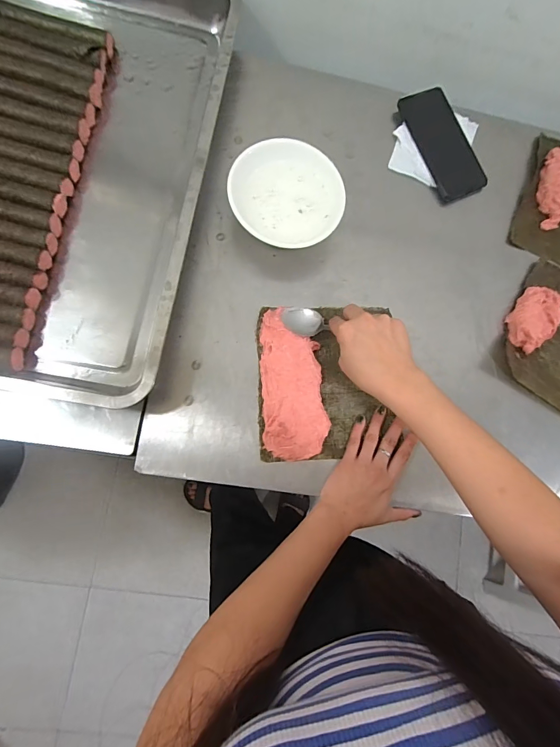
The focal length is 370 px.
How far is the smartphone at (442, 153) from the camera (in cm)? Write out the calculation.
Edges: (415, 93), (468, 197)
True span across the line of sight ≈ 17.4 cm
Span in the image = √((468 − 415)² + (197 − 93)²) = 117 px
Depth = focal length × true span / span in the image = 370 × 17.4 / 117 = 55.0 cm
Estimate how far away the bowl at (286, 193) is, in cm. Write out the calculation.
Edges: (226, 193), (345, 193)
True span across the line of sight ≈ 15.6 cm
Span in the image = 345 − 226 = 119 px
Depth = focal length × true span / span in the image = 370 × 15.6 / 119 = 48.5 cm
